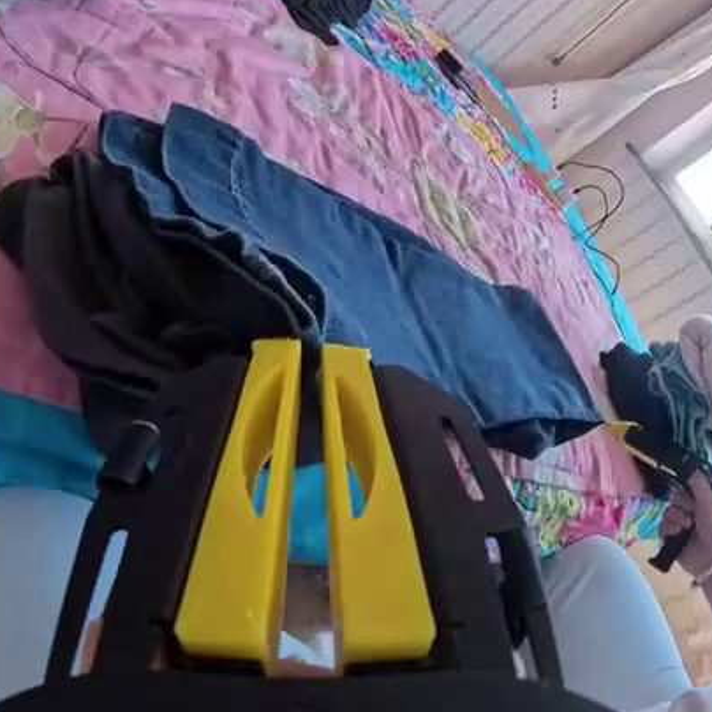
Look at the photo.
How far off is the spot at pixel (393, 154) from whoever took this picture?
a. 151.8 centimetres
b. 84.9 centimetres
b. 84.9 centimetres

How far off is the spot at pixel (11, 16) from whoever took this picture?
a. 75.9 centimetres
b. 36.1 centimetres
b. 36.1 centimetres

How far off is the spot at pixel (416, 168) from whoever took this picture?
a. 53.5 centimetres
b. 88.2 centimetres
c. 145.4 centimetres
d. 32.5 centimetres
b. 88.2 centimetres

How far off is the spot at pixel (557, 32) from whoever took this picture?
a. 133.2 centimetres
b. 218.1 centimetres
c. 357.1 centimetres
b. 218.1 centimetres

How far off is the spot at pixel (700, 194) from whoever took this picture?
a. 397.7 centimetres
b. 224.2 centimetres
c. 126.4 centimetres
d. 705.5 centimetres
b. 224.2 centimetres

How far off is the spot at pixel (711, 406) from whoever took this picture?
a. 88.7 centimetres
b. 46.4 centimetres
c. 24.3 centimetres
a. 88.7 centimetres

